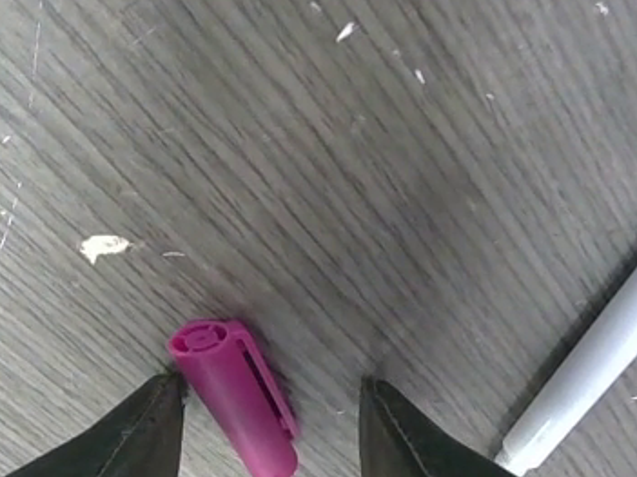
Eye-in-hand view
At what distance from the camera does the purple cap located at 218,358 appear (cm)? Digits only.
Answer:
13.6
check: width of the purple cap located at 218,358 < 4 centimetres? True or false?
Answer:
True.
